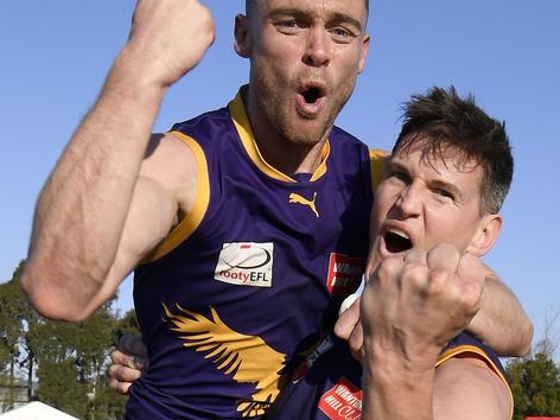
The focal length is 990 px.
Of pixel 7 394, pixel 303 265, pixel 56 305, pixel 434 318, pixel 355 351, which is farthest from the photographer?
pixel 7 394

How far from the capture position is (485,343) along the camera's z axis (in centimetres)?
401

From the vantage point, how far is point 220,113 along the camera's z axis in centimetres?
445

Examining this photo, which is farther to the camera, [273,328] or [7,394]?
[7,394]

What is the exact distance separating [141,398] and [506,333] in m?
1.61

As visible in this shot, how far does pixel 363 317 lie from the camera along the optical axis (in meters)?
2.40

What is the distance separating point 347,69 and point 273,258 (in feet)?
2.75

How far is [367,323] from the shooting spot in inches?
93.8

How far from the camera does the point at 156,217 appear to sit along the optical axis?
3.46 meters

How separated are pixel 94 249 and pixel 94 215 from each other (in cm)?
10

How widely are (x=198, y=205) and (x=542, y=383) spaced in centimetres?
5877

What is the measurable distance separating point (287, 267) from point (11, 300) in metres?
72.6

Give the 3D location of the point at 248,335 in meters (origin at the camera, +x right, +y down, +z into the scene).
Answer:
(-0.13, 0.53, 4.20)

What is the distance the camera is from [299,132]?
4146 millimetres

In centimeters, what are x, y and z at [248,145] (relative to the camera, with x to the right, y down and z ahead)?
(-14, -28, 427)

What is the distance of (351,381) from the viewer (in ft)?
12.1

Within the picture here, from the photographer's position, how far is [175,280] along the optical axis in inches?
159

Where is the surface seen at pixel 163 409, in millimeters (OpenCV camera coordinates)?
(-502, 860, 4312)

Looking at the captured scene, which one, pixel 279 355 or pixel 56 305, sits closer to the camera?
pixel 56 305

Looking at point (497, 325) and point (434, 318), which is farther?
point (497, 325)

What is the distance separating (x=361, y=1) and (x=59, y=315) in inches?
78.8

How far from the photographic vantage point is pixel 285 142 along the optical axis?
426cm

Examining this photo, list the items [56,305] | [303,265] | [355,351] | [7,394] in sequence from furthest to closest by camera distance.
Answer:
[7,394] → [303,265] → [355,351] → [56,305]
